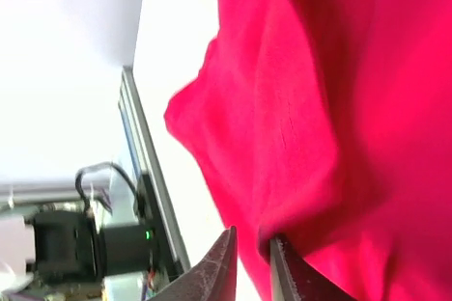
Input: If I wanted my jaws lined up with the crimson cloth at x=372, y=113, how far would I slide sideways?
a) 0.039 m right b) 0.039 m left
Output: a)
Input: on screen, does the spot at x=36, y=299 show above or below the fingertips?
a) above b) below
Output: b)
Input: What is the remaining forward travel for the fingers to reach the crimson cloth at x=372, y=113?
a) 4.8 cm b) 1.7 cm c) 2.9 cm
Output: b)
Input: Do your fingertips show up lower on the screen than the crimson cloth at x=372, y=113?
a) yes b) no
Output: a)
